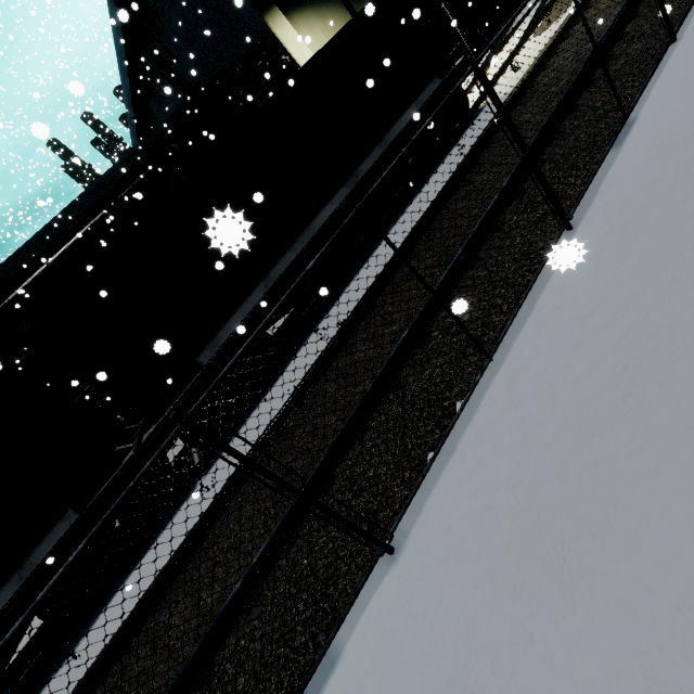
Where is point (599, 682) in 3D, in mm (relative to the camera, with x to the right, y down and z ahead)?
(1357, 1806, 1867)

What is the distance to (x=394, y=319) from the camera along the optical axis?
18.8ft

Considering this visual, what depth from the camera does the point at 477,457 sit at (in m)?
3.17

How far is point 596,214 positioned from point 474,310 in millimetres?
1774

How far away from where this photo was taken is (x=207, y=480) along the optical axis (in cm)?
700

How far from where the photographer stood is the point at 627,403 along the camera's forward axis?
2.80 m

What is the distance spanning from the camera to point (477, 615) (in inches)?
94.1

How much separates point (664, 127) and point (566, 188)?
112cm

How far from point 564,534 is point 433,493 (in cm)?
103

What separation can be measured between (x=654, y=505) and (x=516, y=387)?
1.30m

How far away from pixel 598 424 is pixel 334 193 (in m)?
7.55

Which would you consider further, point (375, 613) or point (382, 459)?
point (382, 459)

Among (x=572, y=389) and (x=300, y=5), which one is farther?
(x=300, y=5)

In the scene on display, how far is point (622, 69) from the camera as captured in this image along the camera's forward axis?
5.69m

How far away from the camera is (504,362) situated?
359cm

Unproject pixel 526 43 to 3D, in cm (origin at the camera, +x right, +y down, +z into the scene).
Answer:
(622, -1051, 1203)

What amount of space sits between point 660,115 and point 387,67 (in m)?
7.13

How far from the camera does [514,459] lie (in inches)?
118

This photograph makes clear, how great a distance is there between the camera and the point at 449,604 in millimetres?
2537

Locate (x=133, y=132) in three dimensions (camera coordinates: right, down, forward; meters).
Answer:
(-18.70, -18.80, 30.45)

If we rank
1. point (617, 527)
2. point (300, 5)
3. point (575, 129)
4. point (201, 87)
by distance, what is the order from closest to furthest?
1. point (617, 527)
2. point (575, 129)
3. point (300, 5)
4. point (201, 87)

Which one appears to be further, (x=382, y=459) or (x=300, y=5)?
(x=300, y=5)

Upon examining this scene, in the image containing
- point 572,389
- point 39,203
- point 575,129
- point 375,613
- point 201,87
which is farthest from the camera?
point 201,87
